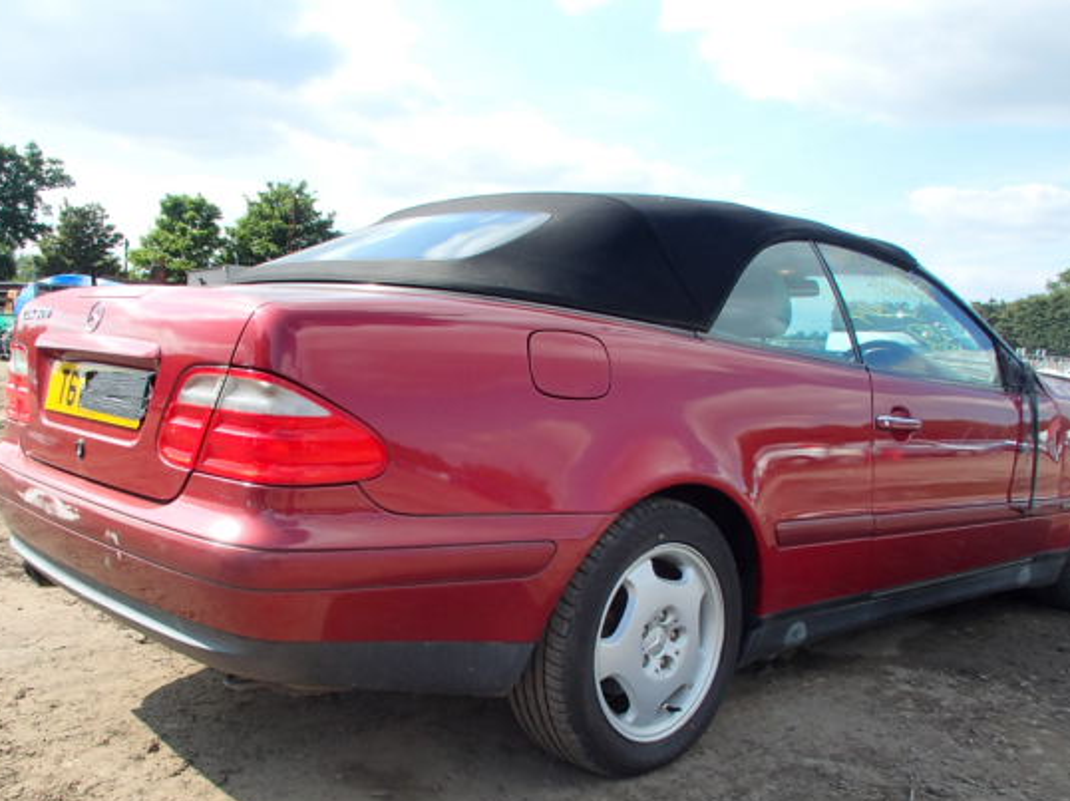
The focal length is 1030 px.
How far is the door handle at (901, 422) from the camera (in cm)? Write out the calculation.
Opposite edges: (875, 421), (922, 426)
True span ≈ 12.8 cm
Apparent span = √((922 - 875)² + (426 - 421)²) = 47 px
Distance = focal length × true span / apparent span = 1030 × 12.8 / 47 = 280.5 cm
